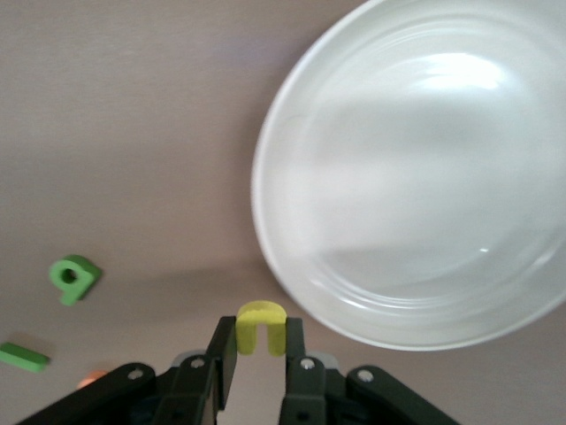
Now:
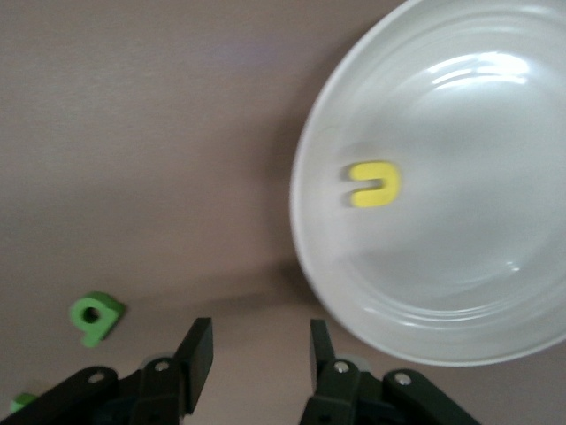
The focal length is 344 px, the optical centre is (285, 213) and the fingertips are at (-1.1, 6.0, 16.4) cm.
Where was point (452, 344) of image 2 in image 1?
[406, 329]
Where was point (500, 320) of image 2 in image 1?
[456, 309]
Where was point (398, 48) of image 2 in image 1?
[365, 44]
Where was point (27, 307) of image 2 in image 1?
[10, 264]
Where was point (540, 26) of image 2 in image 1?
[507, 31]
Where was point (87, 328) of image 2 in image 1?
[65, 288]
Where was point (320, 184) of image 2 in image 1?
[286, 176]
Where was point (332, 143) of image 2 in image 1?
[298, 135]
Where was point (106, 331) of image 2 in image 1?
[83, 292]
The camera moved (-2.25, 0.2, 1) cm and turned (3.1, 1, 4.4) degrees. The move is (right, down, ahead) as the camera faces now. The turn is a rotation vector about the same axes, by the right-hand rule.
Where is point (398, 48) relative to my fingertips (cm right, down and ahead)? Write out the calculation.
Match in image 1: (365, 44)
Lens distortion: small
With the camera's turn undone = (365, 44) rotated by (-3.1, -1, -4.4) degrees = (345, 62)
Disparity in x = 345 - 398 = -53 px
Pixels from centre = 345 - 285 = 60 px
Depth = (focal length × move right - pixels from centre × move ahead) / disparity = (344 × (-2.25) - 60 × 1) / (-53) = (-774 - 60) / (-53) = -834 / (-53) = 15.7 cm
Right of the camera ≈ 5.2 cm
Down from the camera ≈ -7.7 cm
Offset = (right, down, depth) - fingertips = (5.2, -7.7, 15.7) - (-1.1, 6.0, 16.4) = (6.3, -13.7, -0.7) cm
Is that point where the fingertips would close? no
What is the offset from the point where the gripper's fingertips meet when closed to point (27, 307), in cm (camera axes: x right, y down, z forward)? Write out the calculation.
Match in image 1: (10, 264)
Lens distortion: small
With the camera's turn undone = (10, 264) rotated by (-3.1, -1, -4.4) degrees = (2, 306)
Disparity in x = 2 - 27 = -25 px
Pixels from centre = 2 - 285 = -283 px
Depth = (focal length × move right - pixels from centre × move ahead) / disparity = (344 × (-2.25) - (-283) × 1) / (-25) = (-774 - (-283)) / (-25) = -491 / (-25) = 19.6 cm
Right of the camera ≈ -14.9 cm
Down from the camera ≈ 5.4 cm
Offset = (right, down, depth) - fingertips = (-14.9, 5.4, 19.6) - (-1.1, 6.0, 16.4) = (-13.8, -0.6, 3.2) cm
Is that point where the fingertips would close? no
